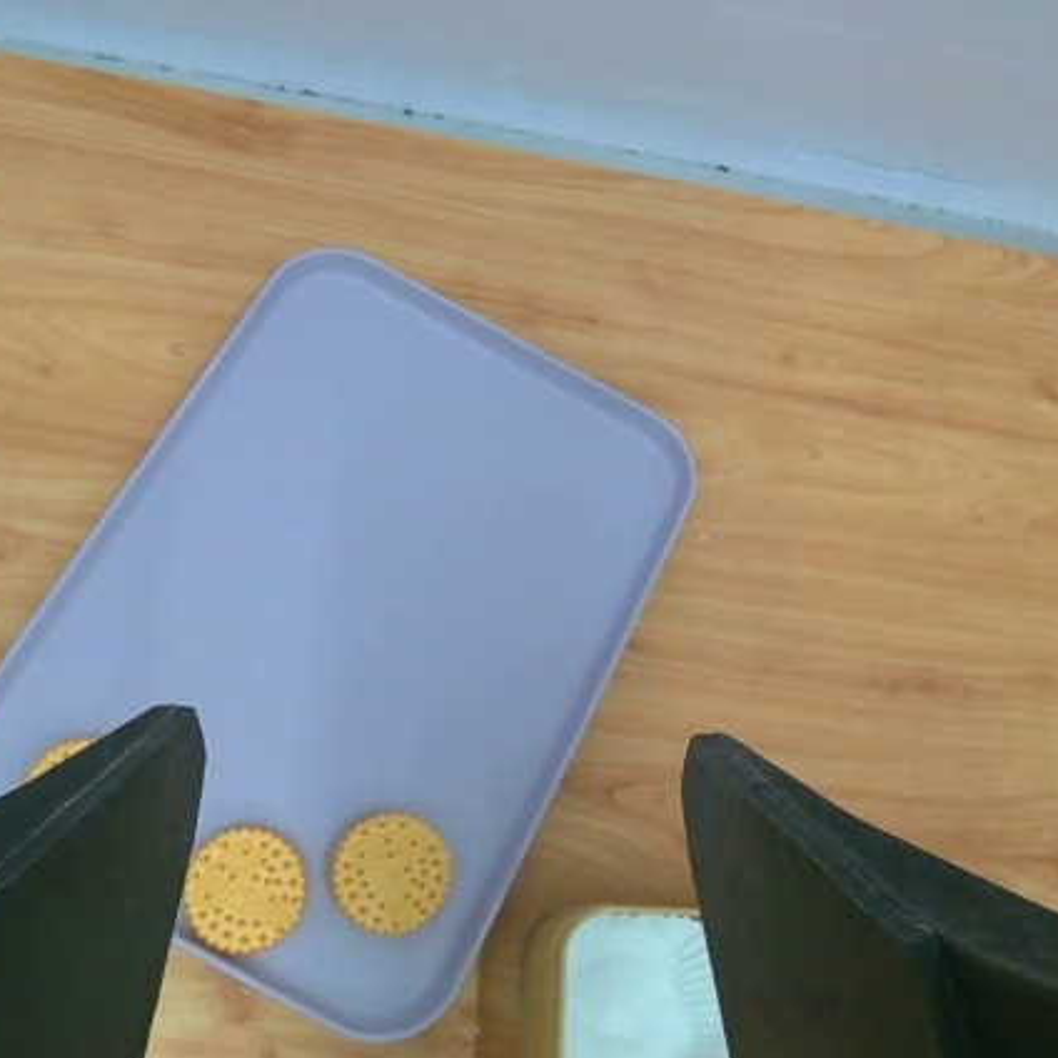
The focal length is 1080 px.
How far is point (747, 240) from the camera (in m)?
0.566
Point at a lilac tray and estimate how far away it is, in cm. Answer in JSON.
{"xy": [360, 575], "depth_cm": 47.2}
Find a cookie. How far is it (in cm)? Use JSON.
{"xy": [390, 872], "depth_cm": 42.9}
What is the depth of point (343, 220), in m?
0.530
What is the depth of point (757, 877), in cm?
11.4
